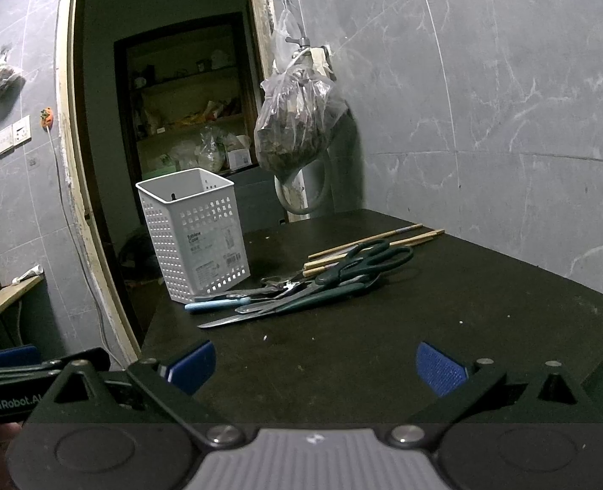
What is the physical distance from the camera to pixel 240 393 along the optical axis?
0.218m

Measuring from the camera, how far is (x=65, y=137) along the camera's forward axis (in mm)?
781

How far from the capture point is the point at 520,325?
22.3 cm

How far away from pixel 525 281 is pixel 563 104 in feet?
0.689

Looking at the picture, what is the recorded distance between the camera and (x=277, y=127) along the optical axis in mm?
678

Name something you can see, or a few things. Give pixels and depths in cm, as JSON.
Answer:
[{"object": "plastic bag", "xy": [297, 128], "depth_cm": 68.0}, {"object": "white perforated utensil holder", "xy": [195, 235], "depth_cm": 38.1}, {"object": "long knife", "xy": [278, 309], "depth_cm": 33.6}, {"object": "dark table", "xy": [461, 311], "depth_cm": 27.0}]

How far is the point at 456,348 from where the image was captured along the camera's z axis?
22.1 cm

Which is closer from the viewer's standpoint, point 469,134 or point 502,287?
point 502,287

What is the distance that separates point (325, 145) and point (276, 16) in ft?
1.869

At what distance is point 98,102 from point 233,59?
1.009 metres

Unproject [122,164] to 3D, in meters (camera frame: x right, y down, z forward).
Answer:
(-1.230, -0.566, 1.869)

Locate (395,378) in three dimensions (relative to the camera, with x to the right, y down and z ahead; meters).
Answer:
(0.067, 0.096, 0.206)

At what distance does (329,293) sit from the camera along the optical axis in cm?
34.0

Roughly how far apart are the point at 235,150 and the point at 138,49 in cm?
114.5

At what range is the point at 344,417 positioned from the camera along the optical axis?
179 mm

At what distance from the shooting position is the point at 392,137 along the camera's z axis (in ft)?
1.975

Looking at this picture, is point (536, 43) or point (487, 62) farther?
point (487, 62)

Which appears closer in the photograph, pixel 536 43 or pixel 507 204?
pixel 536 43
